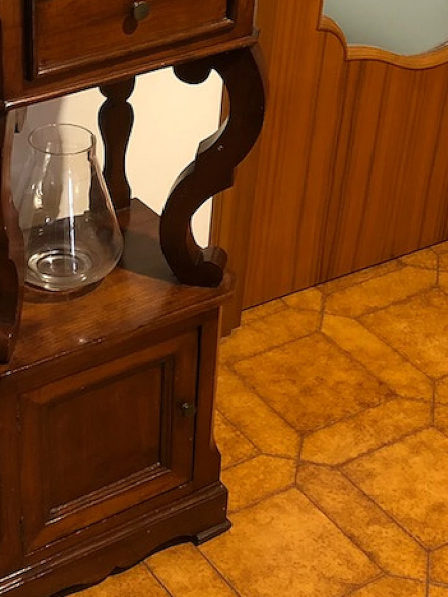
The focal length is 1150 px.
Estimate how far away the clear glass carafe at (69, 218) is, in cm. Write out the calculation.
Endpoints: (58, 123), (77, 290)
Actual size ≈ 26.4 cm
Apparent size = √((77 − 58)² + (290 − 123)²) = 168 px
Distance from the camera = focal length × actual size ÷ apparent size = 1150 × 26.4 ÷ 168 = 180.7 cm
